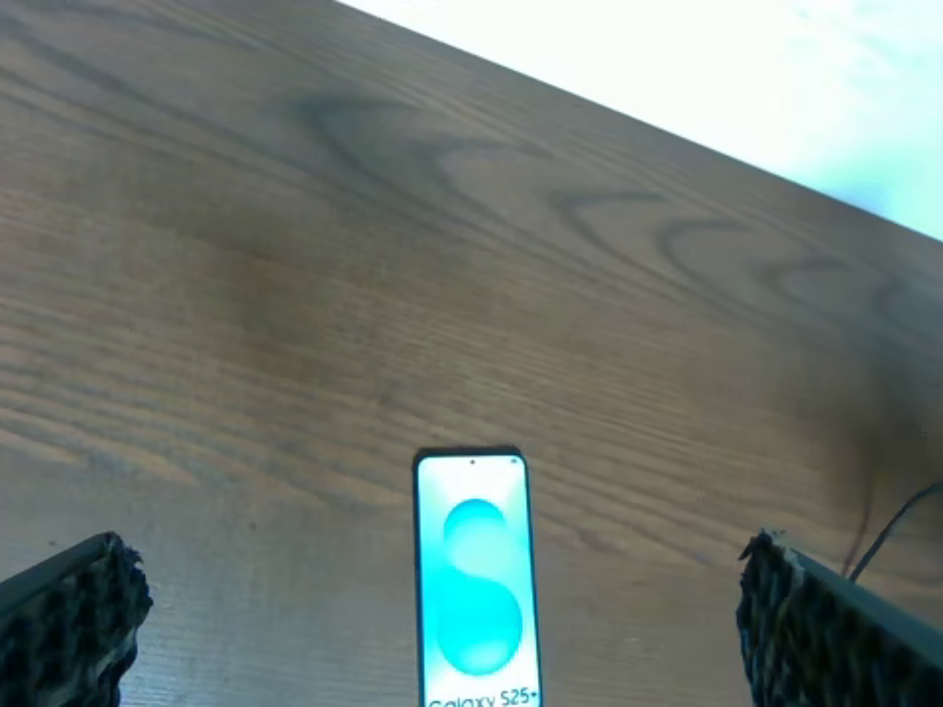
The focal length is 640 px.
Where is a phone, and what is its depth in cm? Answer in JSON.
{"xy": [472, 482], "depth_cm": 39.8}
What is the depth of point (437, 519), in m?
0.386
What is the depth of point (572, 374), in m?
0.451
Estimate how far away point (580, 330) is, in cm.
46.3
